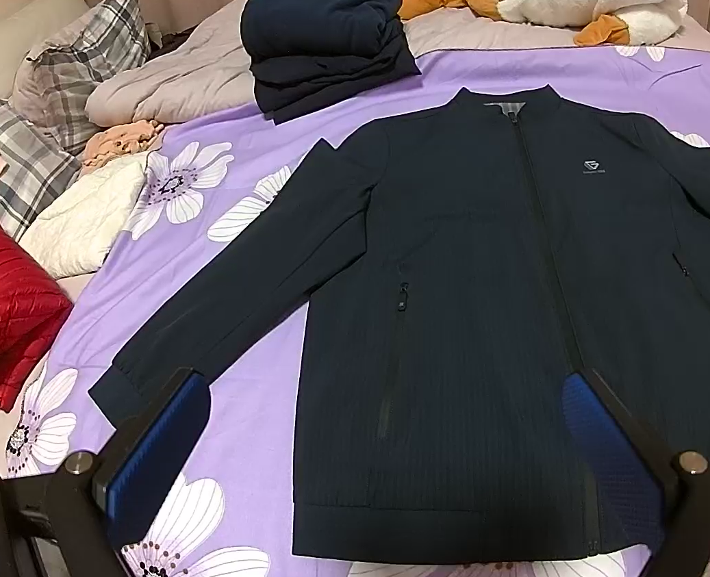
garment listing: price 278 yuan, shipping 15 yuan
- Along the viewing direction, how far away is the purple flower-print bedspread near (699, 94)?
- 55.3 cm
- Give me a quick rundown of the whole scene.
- A dark zip-up jacket is laid out on a purple bedspread with white flowers, with two blue-padded gripper fingers in the foreground. Folded dark fabric sits behind it, and plaid pillows, a rumpled light blanket and something red and quilted are around the left side and back.
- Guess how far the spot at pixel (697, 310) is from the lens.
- 32.5 cm
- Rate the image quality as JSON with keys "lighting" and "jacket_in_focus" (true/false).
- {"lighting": "indoor, adequate", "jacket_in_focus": true}
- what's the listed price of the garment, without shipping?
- 278 yuan
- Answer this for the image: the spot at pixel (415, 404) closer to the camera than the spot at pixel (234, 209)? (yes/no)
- yes
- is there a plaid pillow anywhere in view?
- Yes, at the upper left.
